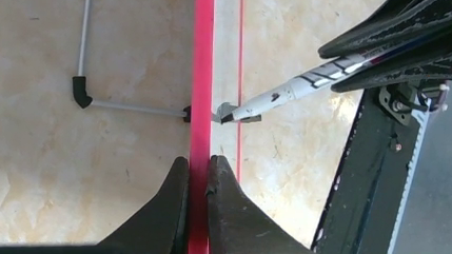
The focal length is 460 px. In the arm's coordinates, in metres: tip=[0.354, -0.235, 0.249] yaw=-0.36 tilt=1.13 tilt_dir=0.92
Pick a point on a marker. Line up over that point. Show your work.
Marker: pixel (337, 69)
Spot straight below the gripper: (41, 179)
Offset right in the image ≈ 0.075 m
Offset up in the image ≈ 0.045 m
Image right, in the arm's axes = (cos(yaw), sin(yaw)) = (cos(-0.36), sin(-0.36)) = (0.936, -0.352)
Image up, in the arm's axes = (-sin(yaw), cos(yaw)) = (0.352, 0.936)
Move = offset right × image right + offset up × image up = 0.075 × (0.936, -0.352) + 0.045 × (0.352, 0.936) = (0.086, 0.016) m
Target = tip + move = (0.354, -0.235) + (0.086, 0.016) = (0.440, -0.219) m
Distance to move = √(0.086² + 0.016²) = 0.087 m
Lined up before the move (within 0.02 m)? 0.087 ≥ 0.02, so no
